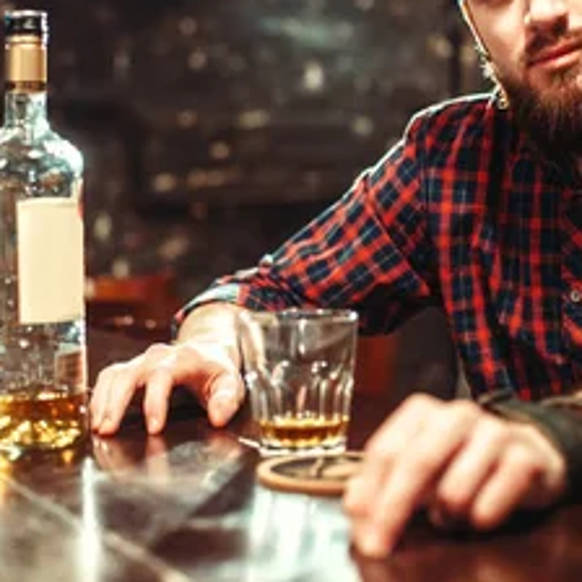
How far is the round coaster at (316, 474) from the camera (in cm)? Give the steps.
Endpoints: (255, 474), (360, 468)
Physical size ~ 7.8 cm
Apparent size = sqrt((360 - 255)**2 + (474 - 468)**2) = 105 px
Focal length ~ 1390 px
Distance from the camera = focal length * physical size / apparent size = 1390 * 7.8 / 105 = 103.3 cm
